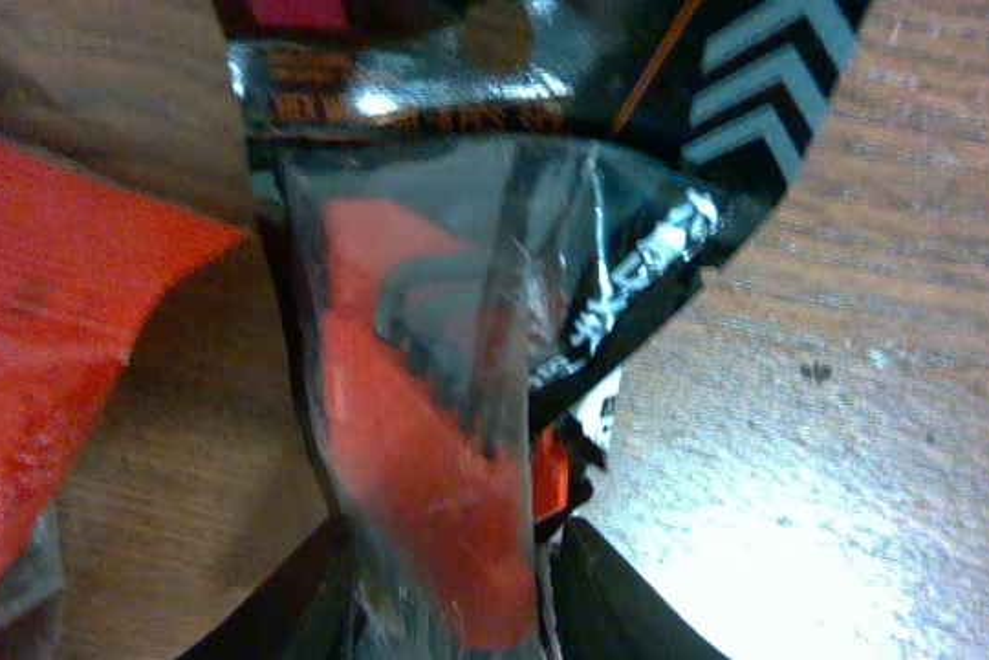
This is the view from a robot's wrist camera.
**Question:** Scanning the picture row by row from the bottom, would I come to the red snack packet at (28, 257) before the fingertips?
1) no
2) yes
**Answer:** 1)

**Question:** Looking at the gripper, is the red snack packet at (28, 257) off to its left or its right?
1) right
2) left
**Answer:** 2)

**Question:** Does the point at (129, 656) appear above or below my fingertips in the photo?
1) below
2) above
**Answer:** 1)

